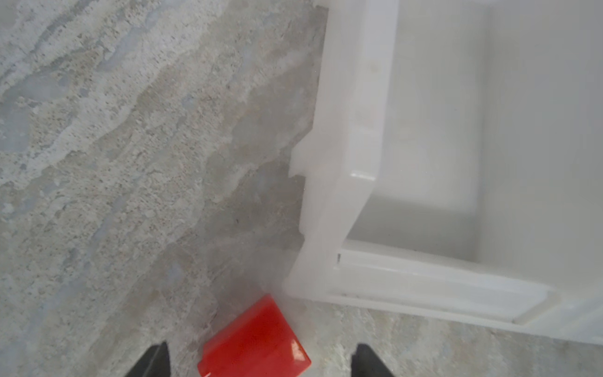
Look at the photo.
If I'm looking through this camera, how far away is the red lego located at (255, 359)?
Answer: 13.8 centimeters
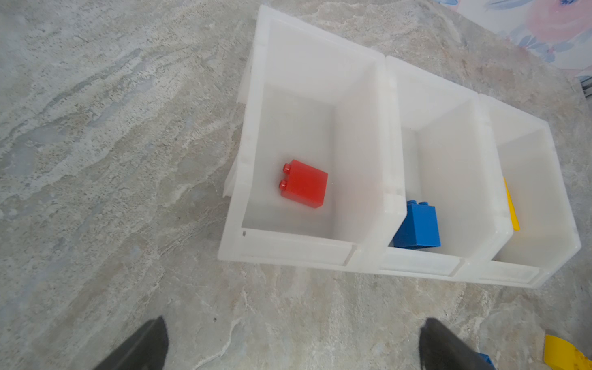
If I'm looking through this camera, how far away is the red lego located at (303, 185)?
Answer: 25.4 centimeters
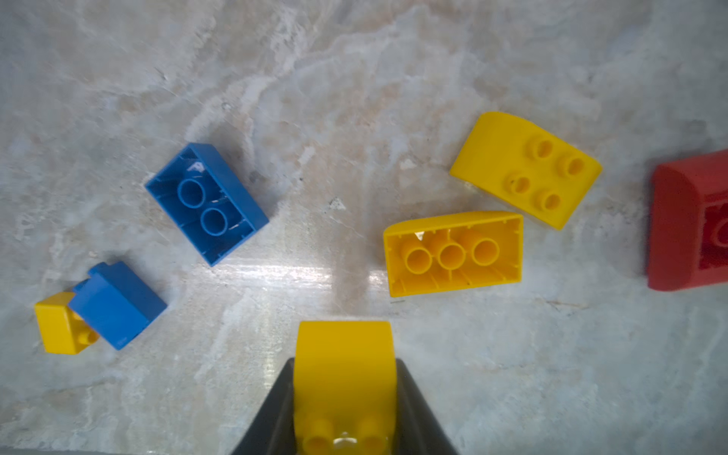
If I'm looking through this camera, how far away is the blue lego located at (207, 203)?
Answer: 12.8 centimeters
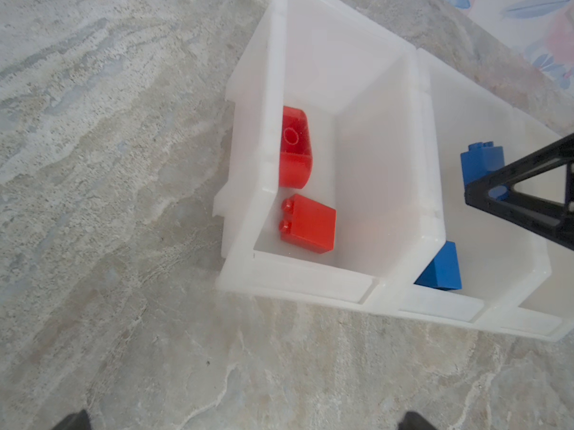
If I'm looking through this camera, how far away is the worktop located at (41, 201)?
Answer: 16.9 centimeters
